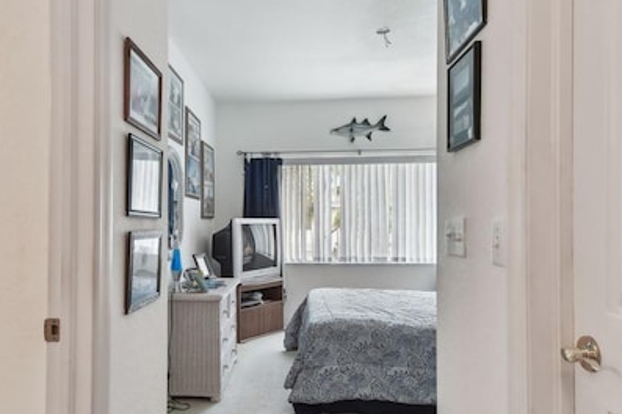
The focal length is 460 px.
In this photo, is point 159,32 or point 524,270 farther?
point 159,32

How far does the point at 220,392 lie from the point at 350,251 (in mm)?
2550

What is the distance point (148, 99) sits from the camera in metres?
1.50

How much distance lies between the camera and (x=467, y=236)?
55.7 inches

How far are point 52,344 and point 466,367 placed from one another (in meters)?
1.17

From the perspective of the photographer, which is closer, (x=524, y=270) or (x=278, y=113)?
(x=524, y=270)

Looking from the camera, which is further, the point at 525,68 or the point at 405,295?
the point at 405,295

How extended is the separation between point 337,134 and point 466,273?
13.1ft

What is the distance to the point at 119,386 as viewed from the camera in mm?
1287

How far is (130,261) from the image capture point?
4.36 feet

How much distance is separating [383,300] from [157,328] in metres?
2.29

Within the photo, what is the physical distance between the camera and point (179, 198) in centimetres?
365

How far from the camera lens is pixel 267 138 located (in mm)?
5272

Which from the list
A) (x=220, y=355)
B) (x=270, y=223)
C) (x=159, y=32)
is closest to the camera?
(x=159, y=32)

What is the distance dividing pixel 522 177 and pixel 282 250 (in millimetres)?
4179

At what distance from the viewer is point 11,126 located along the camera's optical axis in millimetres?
1277

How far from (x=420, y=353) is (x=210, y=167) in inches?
117

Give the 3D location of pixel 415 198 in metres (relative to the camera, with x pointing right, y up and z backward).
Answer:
(1.14, 0.10, -5.23)

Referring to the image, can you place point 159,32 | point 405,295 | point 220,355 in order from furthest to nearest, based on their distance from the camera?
point 405,295
point 220,355
point 159,32

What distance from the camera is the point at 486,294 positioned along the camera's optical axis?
1276mm

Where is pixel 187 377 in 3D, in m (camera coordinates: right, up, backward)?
(-0.84, -1.15, -3.02)

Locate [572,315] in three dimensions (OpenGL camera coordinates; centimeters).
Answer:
(56, -23, -104)

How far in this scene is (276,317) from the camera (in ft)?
16.2
